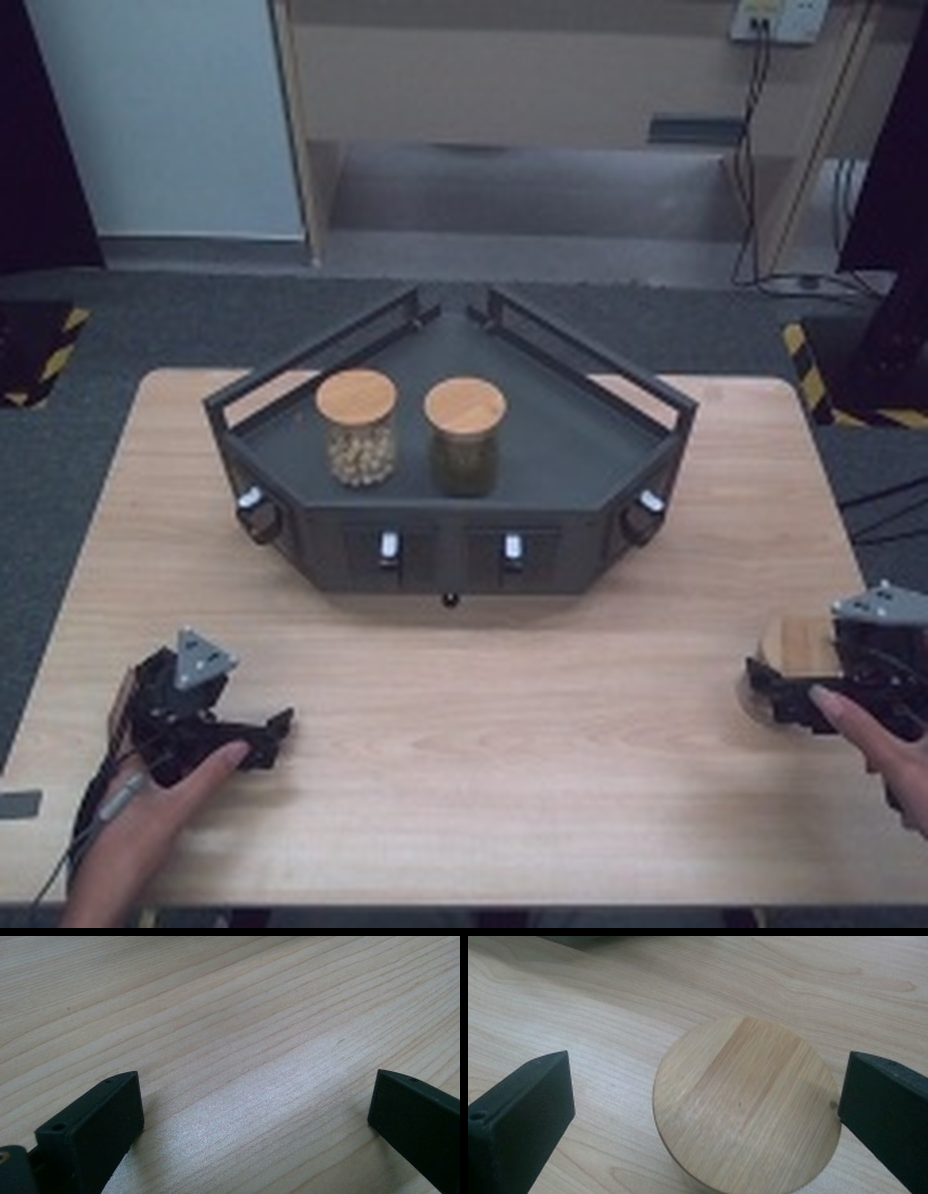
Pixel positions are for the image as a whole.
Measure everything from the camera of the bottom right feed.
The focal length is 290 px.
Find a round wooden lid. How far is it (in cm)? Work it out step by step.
Location: (745, 1105)
Edge pixels: (653, 1107), (838, 1107)
Apparent span = 838 - 653 = 185 px
True span ≈ 6.1 cm
Depth = focal length × true span / apparent span = 290 × 6.1 / 185 = 9.6 cm
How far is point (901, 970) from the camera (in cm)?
22.3
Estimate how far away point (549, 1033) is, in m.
0.206
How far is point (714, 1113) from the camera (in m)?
0.094
